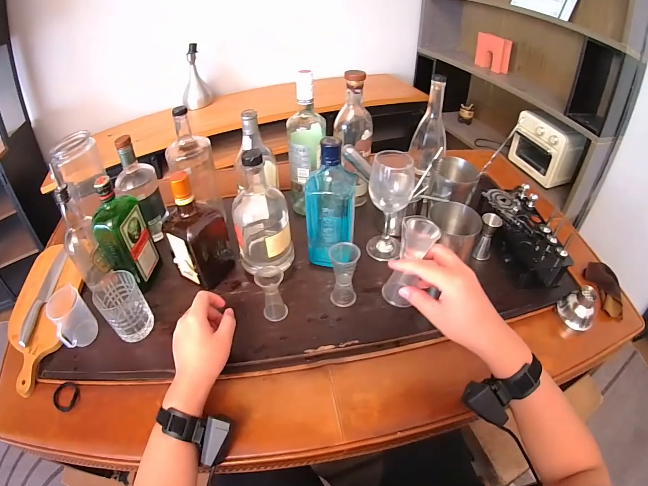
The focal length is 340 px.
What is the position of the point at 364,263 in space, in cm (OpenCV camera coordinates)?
(7.4, 3.9, 62.4)

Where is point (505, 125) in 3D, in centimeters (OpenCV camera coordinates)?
(104.3, -68.9, 167.3)

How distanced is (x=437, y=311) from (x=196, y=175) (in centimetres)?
52.6

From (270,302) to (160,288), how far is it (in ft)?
0.733

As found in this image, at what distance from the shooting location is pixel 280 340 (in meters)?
0.506

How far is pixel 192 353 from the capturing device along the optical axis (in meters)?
0.383

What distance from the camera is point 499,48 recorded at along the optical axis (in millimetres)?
1272

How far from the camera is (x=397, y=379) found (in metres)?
0.442

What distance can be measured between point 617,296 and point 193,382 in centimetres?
77.9

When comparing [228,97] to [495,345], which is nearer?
[495,345]

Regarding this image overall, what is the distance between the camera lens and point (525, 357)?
0.320 m

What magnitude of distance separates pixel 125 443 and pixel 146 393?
87mm

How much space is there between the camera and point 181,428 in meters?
0.336

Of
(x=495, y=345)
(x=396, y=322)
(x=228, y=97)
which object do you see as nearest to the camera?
(x=495, y=345)

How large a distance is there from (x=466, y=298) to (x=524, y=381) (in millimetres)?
123

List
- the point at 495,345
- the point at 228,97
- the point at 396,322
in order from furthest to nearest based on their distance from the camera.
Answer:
the point at 228,97 > the point at 396,322 > the point at 495,345

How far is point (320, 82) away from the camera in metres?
1.213

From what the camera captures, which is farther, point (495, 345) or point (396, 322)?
point (396, 322)

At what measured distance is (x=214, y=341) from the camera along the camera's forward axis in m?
0.402

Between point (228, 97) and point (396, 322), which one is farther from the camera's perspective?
point (228, 97)

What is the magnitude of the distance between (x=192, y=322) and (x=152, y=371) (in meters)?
0.163

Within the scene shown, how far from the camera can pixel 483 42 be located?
1316 millimetres

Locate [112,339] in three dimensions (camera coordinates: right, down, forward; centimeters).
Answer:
(-37.9, 16.9, 50.1)
